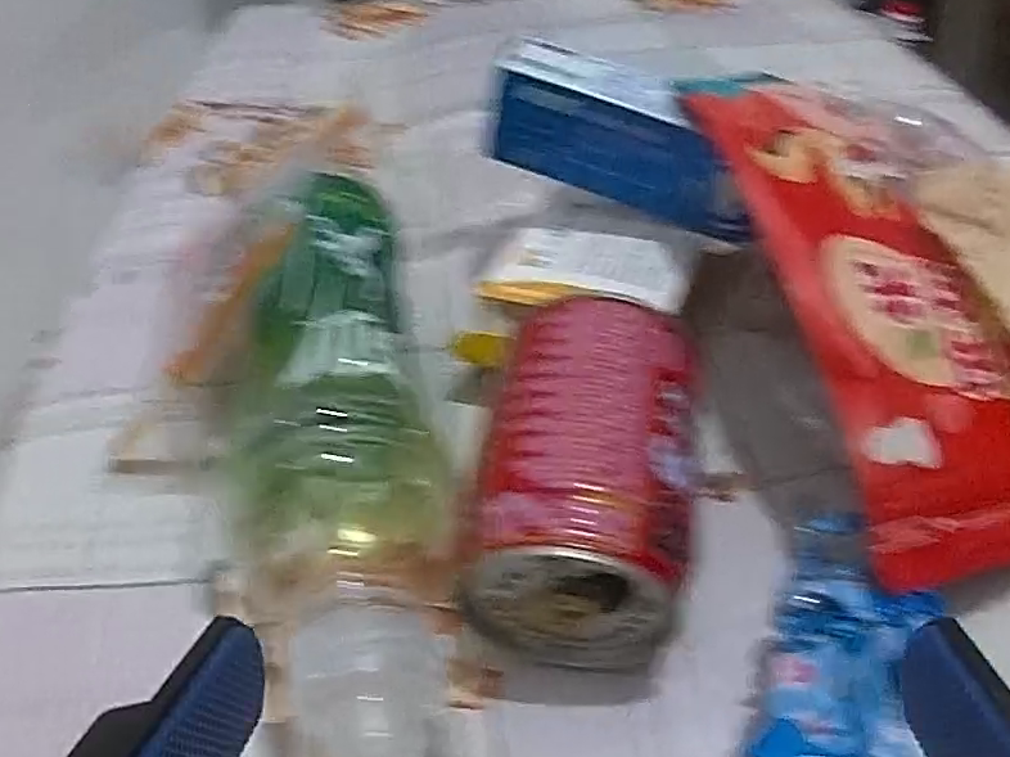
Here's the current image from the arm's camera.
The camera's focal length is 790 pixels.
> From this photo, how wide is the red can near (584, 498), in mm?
~52 mm
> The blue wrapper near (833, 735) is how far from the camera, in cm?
~15.7 cm
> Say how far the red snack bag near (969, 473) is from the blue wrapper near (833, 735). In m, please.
~0.090 m
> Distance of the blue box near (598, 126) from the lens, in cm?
~28.0 cm
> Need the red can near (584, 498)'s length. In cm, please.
~10.1 cm
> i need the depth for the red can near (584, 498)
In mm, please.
~180 mm
